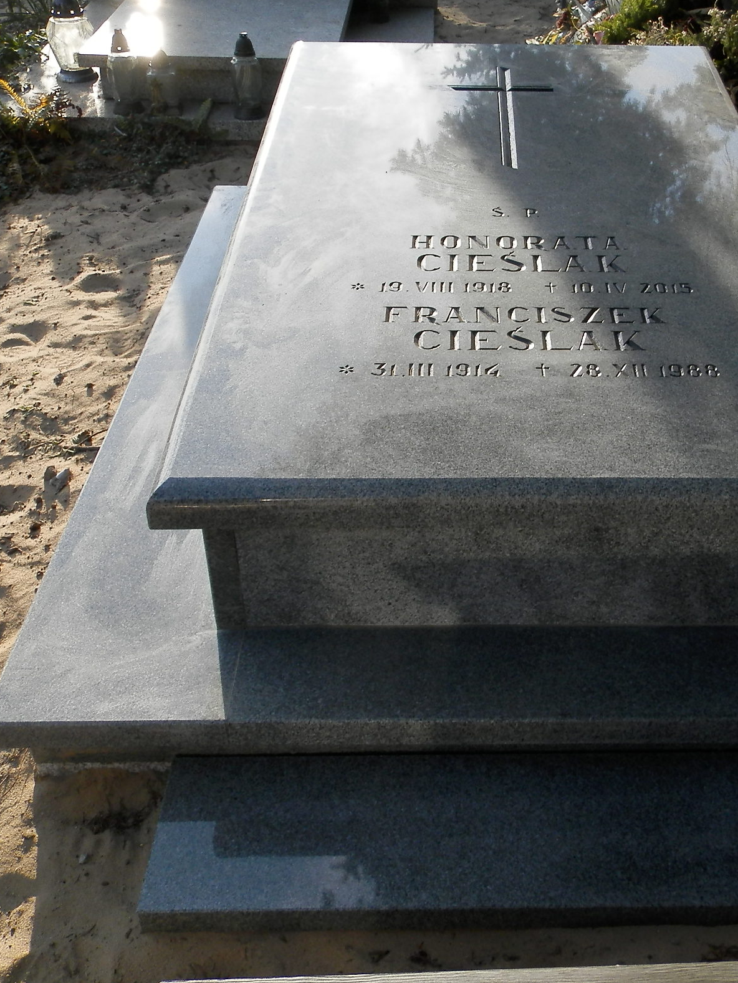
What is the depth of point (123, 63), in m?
4.019
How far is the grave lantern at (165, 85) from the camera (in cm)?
409.6
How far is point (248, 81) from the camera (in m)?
3.658
